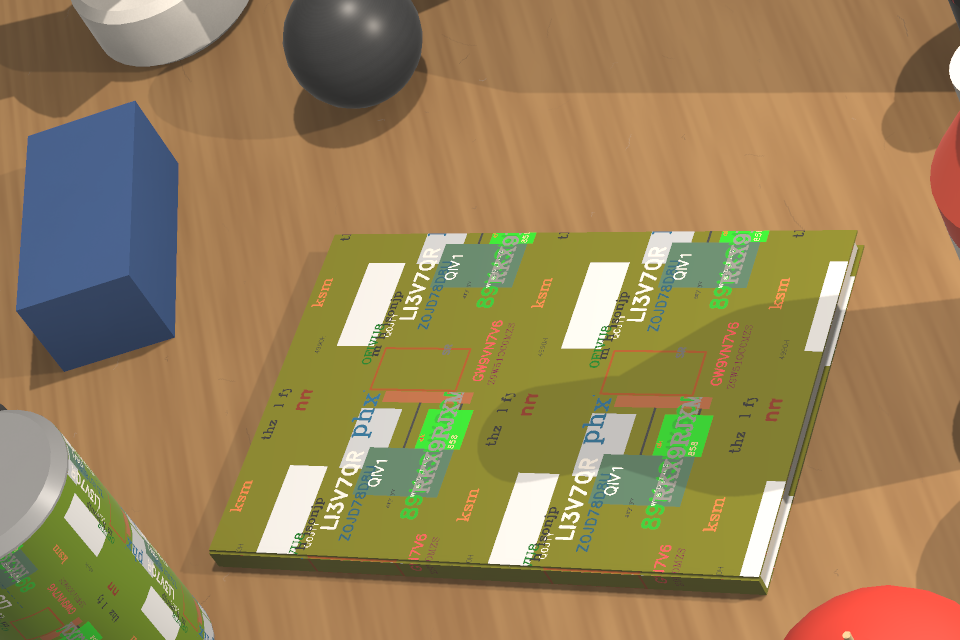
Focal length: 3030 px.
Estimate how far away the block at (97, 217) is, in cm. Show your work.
Real span ~ 10.7 cm
Edge pixels: (94, 362), (100, 112)
Span in pixels = sqrt((100 - 94)**2 + (362 - 112)**2) = 250 px
Distance = focal length * real span / span in pixels = 3030 * 10.7 / 250 = 129.7 cm
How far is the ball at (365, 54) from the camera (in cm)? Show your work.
Real span ~ 5.4 cm
Edge pixels: (285, 54), (420, 54)
Span in pixels = 420 - 285 = 135 px
Distance = focal length * real span / span in pixels = 3030 * 5.4 / 135 = 121.2 cm
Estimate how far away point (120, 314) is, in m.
1.190
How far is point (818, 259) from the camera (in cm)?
108.6
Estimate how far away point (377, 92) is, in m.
1.216
